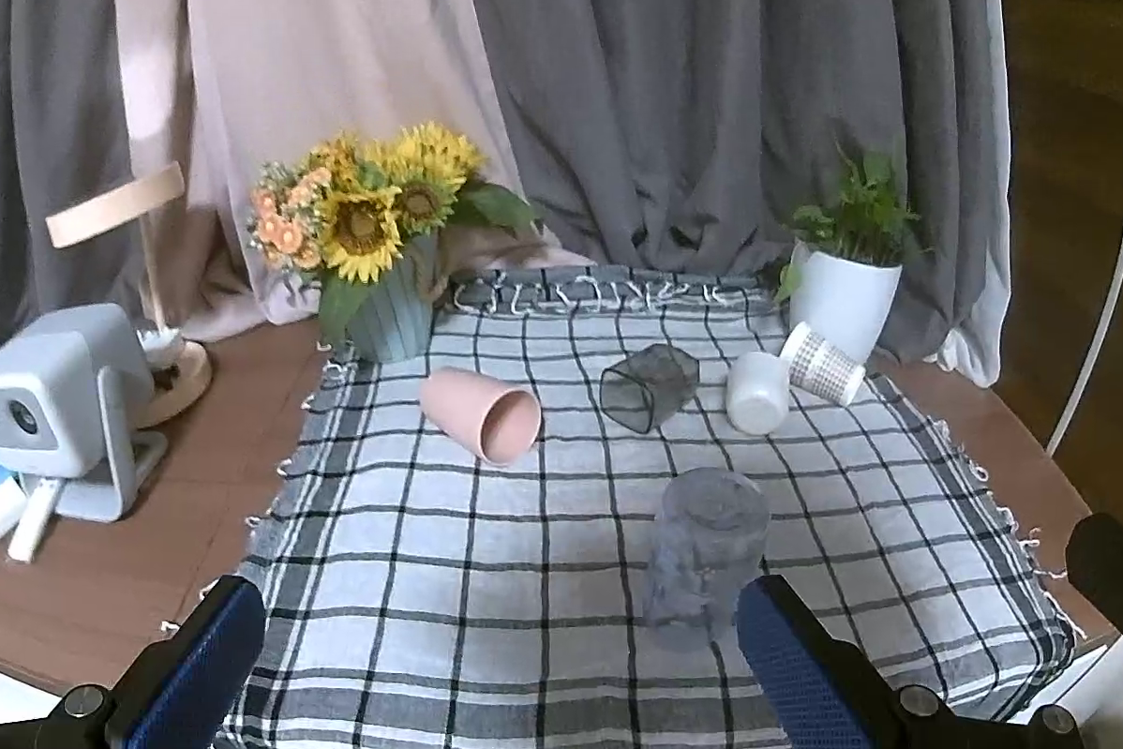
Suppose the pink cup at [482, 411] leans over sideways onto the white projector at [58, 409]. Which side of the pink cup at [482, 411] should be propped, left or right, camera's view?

Left.

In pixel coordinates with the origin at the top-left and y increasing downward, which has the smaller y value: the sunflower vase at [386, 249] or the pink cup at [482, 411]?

The sunflower vase.

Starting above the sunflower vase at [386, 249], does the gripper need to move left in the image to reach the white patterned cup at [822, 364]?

No.

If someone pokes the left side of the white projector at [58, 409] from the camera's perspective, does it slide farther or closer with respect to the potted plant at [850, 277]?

Closer.

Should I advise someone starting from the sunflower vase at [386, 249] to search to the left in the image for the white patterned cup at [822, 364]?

No.

